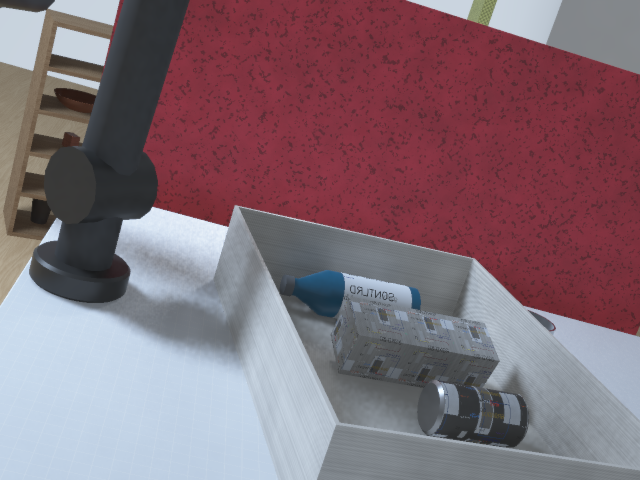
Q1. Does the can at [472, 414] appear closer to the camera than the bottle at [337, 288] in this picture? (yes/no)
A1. Yes.

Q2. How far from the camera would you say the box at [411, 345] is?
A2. 3.9 ft.

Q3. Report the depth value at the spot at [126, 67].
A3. 3.7 ft.

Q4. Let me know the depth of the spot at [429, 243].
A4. 5.9 ft.

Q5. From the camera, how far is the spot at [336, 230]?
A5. 4.6 ft.

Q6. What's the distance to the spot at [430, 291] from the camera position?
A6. 4.9 ft.

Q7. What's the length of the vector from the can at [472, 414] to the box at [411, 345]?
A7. 0.4 ft.

